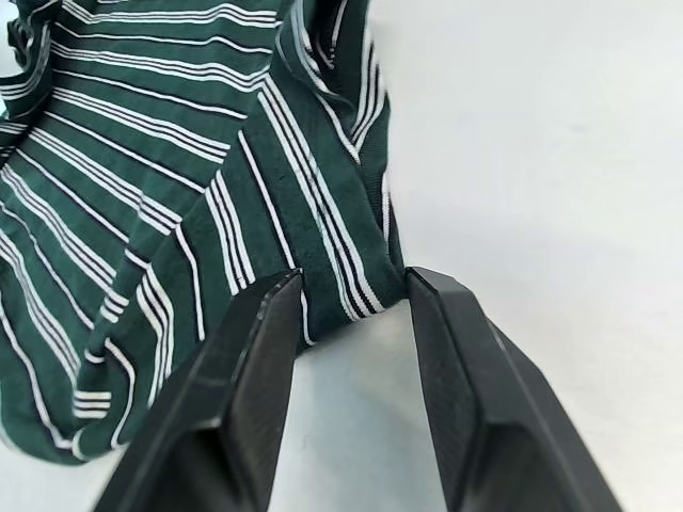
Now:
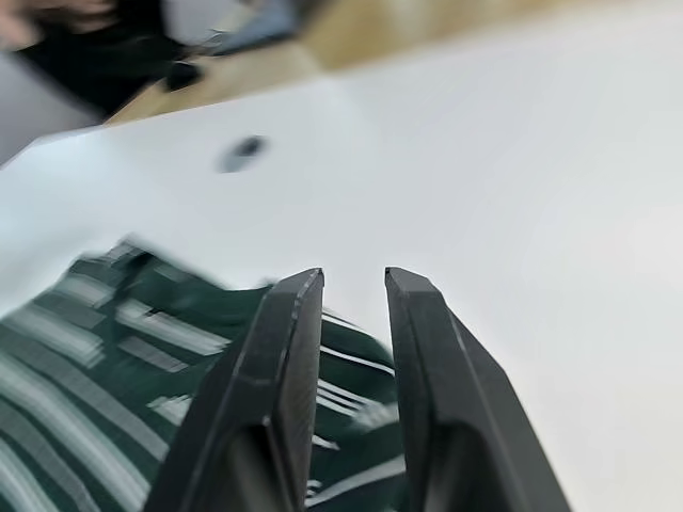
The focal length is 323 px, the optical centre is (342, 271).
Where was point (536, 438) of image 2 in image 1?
on the gripper
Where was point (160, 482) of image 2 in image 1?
on the gripper
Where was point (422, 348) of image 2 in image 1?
on the gripper
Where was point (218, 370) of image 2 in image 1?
on the gripper
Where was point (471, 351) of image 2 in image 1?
on the gripper
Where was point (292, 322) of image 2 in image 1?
on the gripper
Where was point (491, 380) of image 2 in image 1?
on the gripper
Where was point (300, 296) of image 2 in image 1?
on the gripper
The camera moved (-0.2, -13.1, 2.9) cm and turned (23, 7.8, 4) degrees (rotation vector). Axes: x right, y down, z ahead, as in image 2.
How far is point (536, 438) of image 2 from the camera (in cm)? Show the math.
In image 1: it moves with the camera, so can't triangulate
Depth ≈ 5.4 cm
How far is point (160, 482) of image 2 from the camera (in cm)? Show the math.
In image 1: it moves with the camera, so can't triangulate
Depth ≈ 4.7 cm
